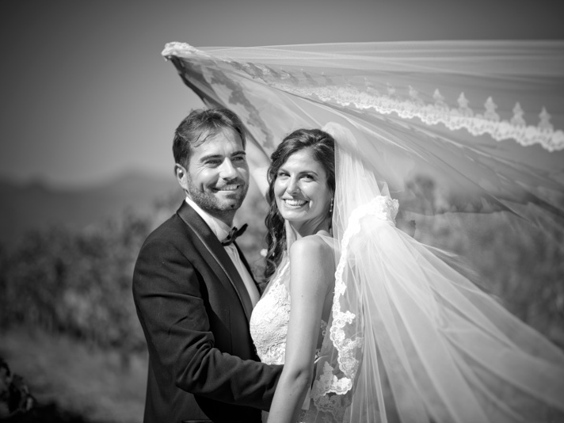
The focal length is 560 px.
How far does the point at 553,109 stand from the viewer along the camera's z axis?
2070 millimetres

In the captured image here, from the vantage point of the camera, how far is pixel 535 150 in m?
2.13

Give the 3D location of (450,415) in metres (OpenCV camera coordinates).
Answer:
(0.60, 0.73, 2.00)

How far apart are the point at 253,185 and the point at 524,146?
2.54 meters

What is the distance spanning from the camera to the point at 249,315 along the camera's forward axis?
274 cm

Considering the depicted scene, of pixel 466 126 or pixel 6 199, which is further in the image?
pixel 6 199

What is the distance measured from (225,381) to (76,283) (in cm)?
697

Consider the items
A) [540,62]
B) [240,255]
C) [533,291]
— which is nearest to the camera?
[540,62]

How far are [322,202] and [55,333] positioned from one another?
24.2 feet

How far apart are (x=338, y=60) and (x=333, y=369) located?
143cm

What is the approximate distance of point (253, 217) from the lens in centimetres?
572

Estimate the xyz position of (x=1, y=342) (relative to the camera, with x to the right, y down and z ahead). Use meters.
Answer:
(-4.29, 2.00, 8.69)

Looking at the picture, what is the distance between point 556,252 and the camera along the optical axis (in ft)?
9.64

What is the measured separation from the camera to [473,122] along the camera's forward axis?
7.41 ft

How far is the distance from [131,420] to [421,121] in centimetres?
615

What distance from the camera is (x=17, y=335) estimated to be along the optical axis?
8884 millimetres

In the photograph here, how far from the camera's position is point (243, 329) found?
2.68 meters

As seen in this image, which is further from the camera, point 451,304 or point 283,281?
point 283,281

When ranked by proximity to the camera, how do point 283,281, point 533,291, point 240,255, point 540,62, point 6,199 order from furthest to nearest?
1. point 6,199
2. point 533,291
3. point 240,255
4. point 283,281
5. point 540,62

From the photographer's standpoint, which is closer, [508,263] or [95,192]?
[508,263]

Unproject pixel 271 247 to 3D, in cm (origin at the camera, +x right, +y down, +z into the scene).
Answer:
(-6, 21, 324)

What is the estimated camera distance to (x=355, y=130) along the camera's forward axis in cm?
265

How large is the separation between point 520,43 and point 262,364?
1699mm
